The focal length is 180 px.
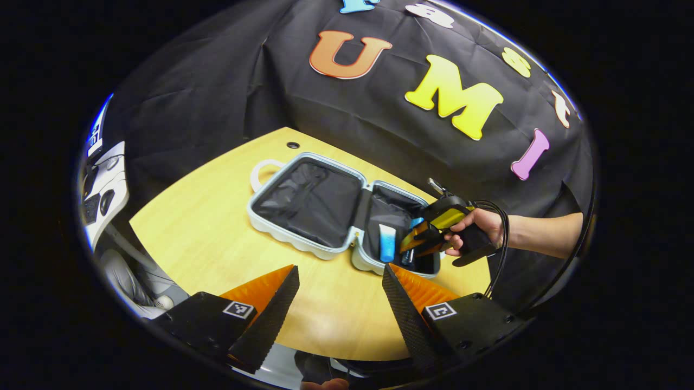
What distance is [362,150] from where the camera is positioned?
0.683 meters

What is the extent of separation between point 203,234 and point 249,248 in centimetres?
10.8

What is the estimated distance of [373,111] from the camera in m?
0.562

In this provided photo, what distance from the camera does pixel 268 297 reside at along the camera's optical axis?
81mm

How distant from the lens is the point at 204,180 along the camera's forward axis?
0.328 m

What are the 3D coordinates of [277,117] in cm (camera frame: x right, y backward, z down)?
(-30.9, -65.5, -40.4)

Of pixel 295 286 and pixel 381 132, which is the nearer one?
pixel 295 286

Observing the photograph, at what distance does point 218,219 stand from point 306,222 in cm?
19.5

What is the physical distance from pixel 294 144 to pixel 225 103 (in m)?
0.398

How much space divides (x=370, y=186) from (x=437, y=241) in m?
0.245

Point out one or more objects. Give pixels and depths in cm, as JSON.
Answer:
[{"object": "blue-and-white tube", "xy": [387, 242], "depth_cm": 40.1}, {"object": "counter", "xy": [206, 227], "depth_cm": 26.0}, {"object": "light grey suitcase", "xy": [282, 229], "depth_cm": 29.2}]

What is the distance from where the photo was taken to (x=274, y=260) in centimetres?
28.6

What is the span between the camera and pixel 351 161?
0.682m

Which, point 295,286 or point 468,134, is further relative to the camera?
point 468,134

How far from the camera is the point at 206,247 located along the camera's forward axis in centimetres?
23.3

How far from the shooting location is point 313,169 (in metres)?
0.477

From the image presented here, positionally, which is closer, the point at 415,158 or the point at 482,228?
the point at 482,228

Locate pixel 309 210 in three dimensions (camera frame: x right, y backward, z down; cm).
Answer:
(-8.0, -36.3, 3.5)
